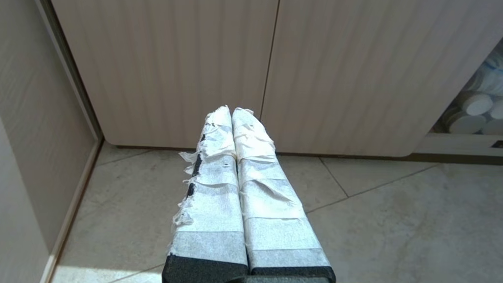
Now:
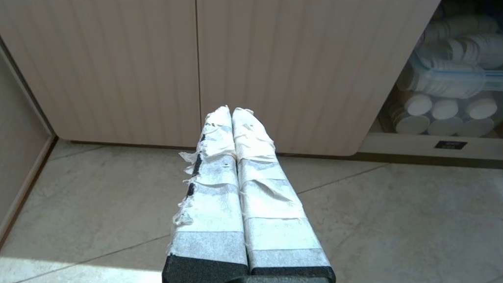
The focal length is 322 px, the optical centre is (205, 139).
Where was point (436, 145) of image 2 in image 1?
[493, 145]
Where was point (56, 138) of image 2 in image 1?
[101, 143]
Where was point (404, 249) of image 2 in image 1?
[470, 250]
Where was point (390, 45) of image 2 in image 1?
[469, 45]
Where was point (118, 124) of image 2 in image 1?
[172, 128]
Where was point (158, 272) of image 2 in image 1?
hidden
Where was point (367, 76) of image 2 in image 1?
[439, 77]
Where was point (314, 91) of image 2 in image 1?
[381, 92]
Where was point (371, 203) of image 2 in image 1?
[428, 204]
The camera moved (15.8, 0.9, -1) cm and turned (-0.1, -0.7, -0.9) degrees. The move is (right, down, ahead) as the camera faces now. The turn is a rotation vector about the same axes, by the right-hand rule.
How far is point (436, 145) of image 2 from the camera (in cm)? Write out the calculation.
Same point in image 1: (493, 145)
Lens distortion: small
Corrected for the turn = (493, 145) rotated by (0.1, 0.7, 0.9) degrees = (500, 149)
Shift in x = 500 - 436 = 64 px
Pixels from centre = 500 - 205 = 295 px
Depth = (focal length × move right - pixels from centre × move ahead) / shift = (322 × 15.8 - 295 × (-1)) / 64 = (5087.6 - (-295)) / 64 = 5382.6 / 64 = 84.1 cm
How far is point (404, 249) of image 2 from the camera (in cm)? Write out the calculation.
Same point in image 1: (470, 250)
Lens distortion: small
Corrected for the turn = (470, 250) rotated by (0.1, 0.7, 0.9) degrees = (475, 255)
Shift in x = 475 - 404 = 71 px
Pixels from centre = 475 - 205 = 270 px
Depth = (focal length × move right - pixels from centre × move ahead) / shift = (322 × 15.8 - 270 × (-1)) / 71 = (5087.6 - (-270)) / 71 = 5357.6 / 71 = 75.5 cm
